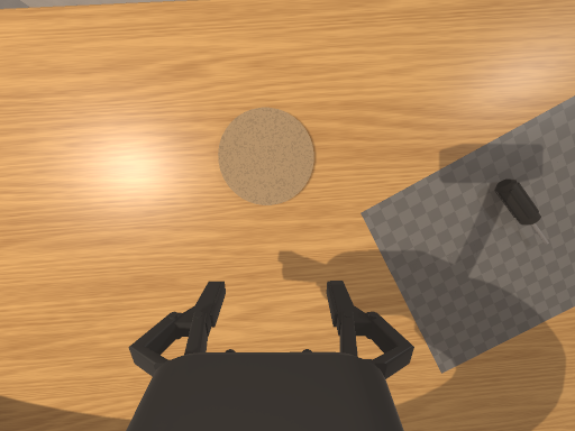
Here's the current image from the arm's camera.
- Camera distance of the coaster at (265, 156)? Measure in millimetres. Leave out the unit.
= 243
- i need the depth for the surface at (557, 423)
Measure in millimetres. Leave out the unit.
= 326
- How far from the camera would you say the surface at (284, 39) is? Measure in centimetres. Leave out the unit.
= 22.9
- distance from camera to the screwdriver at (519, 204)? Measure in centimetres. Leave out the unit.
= 24.9
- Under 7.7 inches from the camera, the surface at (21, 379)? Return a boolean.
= False
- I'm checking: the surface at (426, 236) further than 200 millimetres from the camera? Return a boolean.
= True
